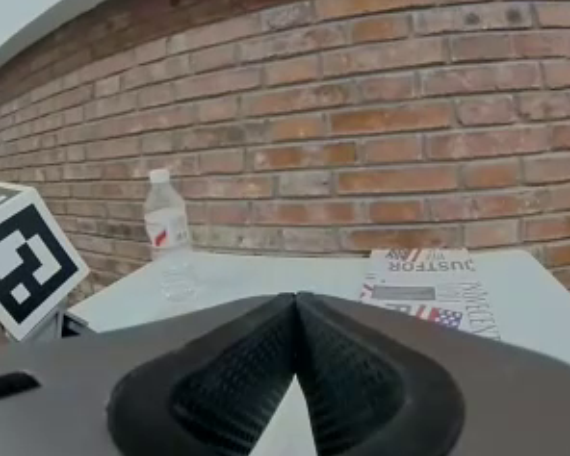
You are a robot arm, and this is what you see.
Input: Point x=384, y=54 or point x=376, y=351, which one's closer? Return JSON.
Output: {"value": "point x=376, y=351"}
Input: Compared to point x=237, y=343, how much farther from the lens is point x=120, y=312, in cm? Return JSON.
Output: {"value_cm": 39.6}
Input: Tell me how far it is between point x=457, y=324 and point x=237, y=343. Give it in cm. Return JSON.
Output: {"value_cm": 32.4}
